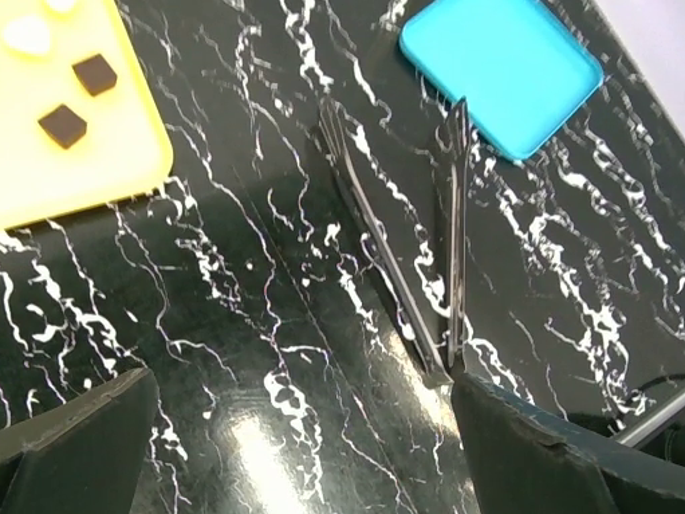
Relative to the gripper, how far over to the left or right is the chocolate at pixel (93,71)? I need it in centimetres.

17.9 cm to the left

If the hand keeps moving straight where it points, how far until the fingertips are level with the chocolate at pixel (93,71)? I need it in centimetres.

About 34.6 cm

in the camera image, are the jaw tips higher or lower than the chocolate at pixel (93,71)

Lower

